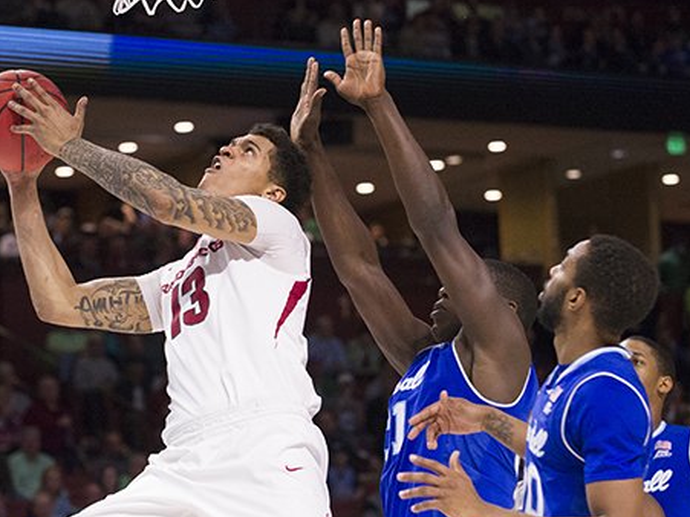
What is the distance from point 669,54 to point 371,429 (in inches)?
280

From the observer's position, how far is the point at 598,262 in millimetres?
6268

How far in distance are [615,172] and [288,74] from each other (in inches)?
351

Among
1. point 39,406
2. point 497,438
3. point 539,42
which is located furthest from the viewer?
point 539,42

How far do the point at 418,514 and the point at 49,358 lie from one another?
13382mm

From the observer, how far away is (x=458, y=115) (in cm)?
2503

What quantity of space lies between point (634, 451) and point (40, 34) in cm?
1601

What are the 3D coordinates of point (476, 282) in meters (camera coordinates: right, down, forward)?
(0.36, 0.06, 7.49)

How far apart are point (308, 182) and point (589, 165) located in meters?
23.3

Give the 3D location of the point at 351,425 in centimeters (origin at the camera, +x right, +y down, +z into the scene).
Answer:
(5, 129, 2123)

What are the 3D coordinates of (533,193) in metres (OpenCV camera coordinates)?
(2.12, -0.73, 31.15)

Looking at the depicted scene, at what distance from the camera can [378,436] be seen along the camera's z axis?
21.4 m

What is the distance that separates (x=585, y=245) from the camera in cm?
639

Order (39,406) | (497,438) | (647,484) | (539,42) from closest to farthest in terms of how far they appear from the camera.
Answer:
(497,438), (647,484), (39,406), (539,42)

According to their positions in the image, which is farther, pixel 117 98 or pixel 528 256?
pixel 528 256

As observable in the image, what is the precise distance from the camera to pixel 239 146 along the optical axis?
7907 mm

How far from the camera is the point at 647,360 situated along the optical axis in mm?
8964

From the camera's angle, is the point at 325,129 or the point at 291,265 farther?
the point at 325,129

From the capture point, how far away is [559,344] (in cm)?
629

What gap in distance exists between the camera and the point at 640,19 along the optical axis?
1131 inches

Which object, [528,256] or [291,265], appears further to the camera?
[528,256]

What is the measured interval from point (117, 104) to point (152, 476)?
17.8m

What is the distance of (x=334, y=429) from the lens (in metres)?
21.0
